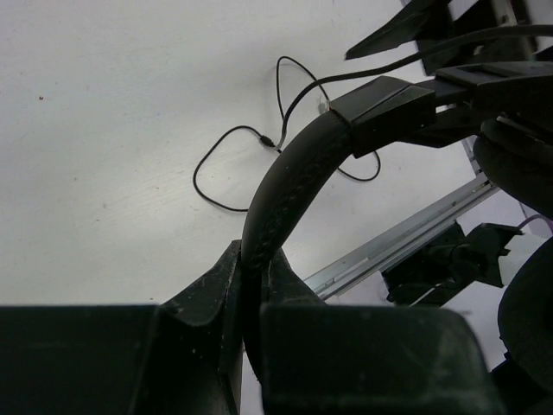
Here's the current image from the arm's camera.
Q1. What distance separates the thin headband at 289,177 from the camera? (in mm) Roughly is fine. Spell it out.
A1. one hundred two millimetres

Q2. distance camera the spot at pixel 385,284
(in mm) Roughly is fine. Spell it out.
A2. five hundred fifty-four millimetres

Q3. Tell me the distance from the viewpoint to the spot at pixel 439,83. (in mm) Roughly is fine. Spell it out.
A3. one hundred three millimetres

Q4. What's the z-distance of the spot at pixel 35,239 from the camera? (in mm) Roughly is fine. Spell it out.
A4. three hundred seventy-eight millimetres

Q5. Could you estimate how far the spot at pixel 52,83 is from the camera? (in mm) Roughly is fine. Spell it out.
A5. four hundred six millimetres

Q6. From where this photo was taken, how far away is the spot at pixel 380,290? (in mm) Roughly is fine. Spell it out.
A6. five hundred forty-eight millimetres

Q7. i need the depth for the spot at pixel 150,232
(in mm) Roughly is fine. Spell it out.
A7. four hundred twenty-seven millimetres

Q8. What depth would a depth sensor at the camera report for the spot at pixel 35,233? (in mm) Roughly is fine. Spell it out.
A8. three hundred seventy-nine millimetres

